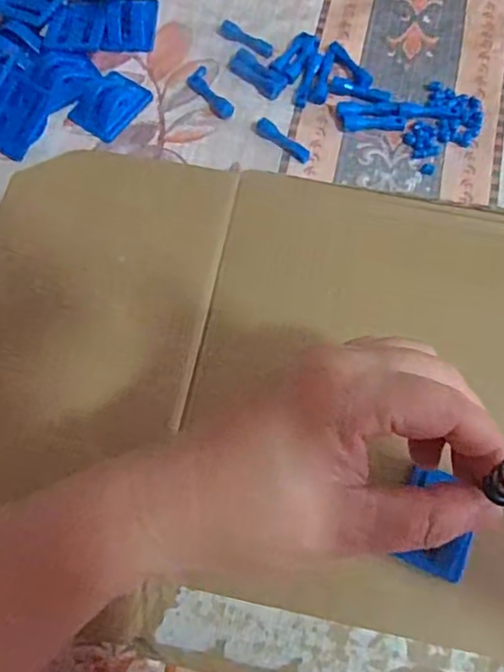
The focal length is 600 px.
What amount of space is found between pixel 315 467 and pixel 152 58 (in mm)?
309

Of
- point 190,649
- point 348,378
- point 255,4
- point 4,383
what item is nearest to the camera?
point 348,378

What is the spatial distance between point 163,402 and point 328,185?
0.155 m

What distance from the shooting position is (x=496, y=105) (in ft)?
1.174

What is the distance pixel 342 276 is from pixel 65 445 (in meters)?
0.166

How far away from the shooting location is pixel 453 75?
1.208 feet

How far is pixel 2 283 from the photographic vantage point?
0.326 metres

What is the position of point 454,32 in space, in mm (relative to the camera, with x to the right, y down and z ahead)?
(133, -199, 379)

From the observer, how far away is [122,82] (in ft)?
1.238

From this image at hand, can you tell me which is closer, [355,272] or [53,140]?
[355,272]

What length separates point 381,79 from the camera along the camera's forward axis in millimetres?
370

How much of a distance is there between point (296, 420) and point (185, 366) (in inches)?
5.26

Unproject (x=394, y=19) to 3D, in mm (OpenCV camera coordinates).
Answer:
(94, -210, 385)

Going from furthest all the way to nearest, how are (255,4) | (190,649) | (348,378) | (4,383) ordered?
(255,4), (4,383), (190,649), (348,378)

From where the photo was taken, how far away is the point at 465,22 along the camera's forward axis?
383 mm

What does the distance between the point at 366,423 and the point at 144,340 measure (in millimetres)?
161

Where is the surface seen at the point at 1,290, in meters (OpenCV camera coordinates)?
(-0.133, -0.025, 0.323)

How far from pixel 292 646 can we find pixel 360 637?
3.0 centimetres

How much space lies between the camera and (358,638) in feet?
0.887

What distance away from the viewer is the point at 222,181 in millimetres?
346

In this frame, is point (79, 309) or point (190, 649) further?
point (79, 309)

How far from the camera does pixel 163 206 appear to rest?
34.2cm

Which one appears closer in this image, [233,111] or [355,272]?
[355,272]
